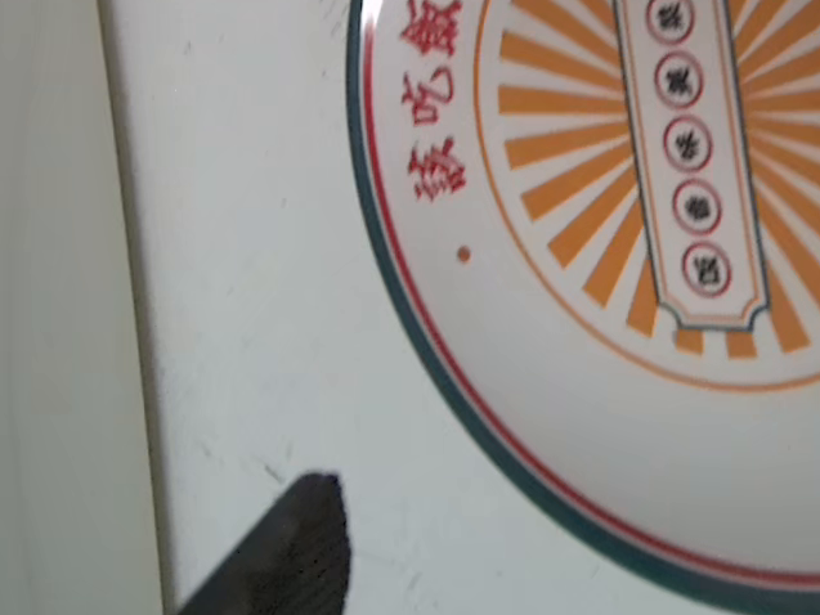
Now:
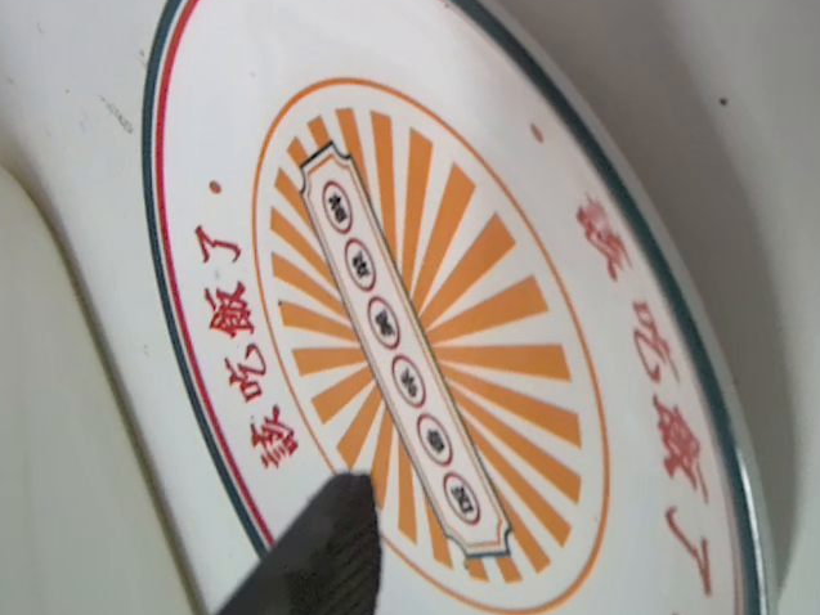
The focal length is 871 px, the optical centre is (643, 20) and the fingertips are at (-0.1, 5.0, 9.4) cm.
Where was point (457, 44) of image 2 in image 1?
out of view
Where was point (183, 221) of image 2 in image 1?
out of view
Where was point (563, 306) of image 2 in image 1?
out of view
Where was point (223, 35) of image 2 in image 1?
out of view
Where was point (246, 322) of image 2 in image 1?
[447, 42]
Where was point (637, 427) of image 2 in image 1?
out of view
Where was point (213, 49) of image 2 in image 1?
out of view
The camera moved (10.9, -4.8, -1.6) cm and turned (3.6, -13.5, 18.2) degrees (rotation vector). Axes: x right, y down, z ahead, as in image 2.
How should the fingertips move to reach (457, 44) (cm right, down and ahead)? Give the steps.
Match in image 1: out of view, so can't triangulate
Depth: about 14.5 cm
Right of the camera = (x - centre x) * depth / focal length = (457 - 643) * 14.5 / 871 = -3.1 cm
Down from the camera = (y - centre y) * depth / focal length = (44 - 20) * 14.5 / 871 = 0.4 cm
From the fingertips = (right, down, depth) - fingertips = (-3.1, 0.4, 14.5) - (-0.1, 5.0, 9.4) = (-3.0, -4.6, 5.1) cm
Would closing now pinch that exact spot? no
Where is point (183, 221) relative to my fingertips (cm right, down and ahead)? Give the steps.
Match in image 1: out of view, so can't triangulate
Depth: about 21.8 cm
Right of the camera: about -11.5 cm
Down from the camera: about 4.7 cm
From the fingertips = (right, down, depth) - fingertips = (-11.5, 4.7, 21.8) - (-0.1, 5.0, 9.4) = (-11.4, -0.3, 12.4) cm
Would closing now pinch that exact spot? no
